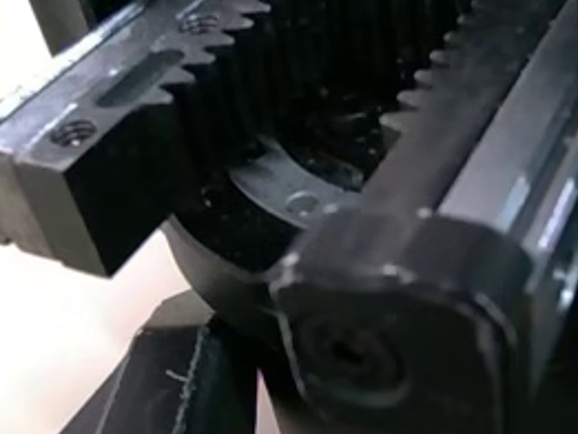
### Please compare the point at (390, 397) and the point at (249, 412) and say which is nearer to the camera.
The closer one is the point at (390, 397).

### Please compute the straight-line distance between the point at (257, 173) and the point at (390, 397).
2.3 cm

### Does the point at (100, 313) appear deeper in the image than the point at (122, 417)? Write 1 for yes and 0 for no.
1

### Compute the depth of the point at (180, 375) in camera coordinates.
Roughly 7.1 cm from the viewpoint.

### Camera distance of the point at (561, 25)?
Roughly 5.9 cm from the viewpoint.

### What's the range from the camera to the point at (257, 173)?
Estimated at 6.9 cm.

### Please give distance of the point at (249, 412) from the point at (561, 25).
Just about 4.5 cm.

